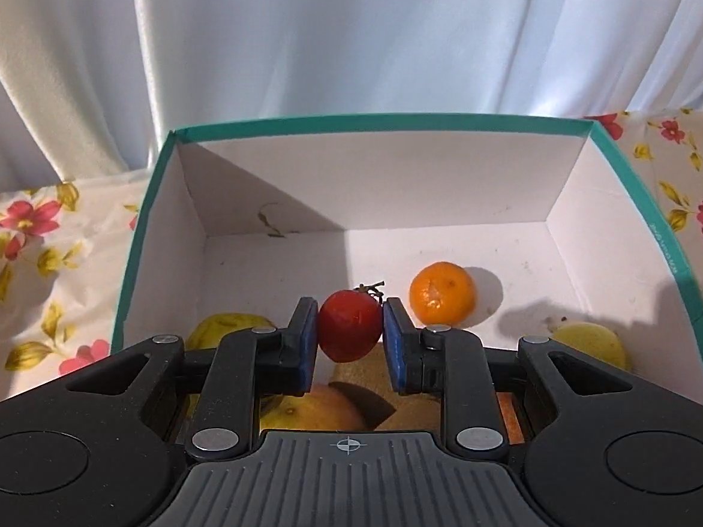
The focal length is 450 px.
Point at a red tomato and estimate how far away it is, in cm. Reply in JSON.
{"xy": [350, 315], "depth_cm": 13.2}
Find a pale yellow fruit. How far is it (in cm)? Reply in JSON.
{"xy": [593, 339], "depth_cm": 22.7}
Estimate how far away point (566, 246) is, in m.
0.328
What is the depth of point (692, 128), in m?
0.457
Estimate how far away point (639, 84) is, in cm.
41.5
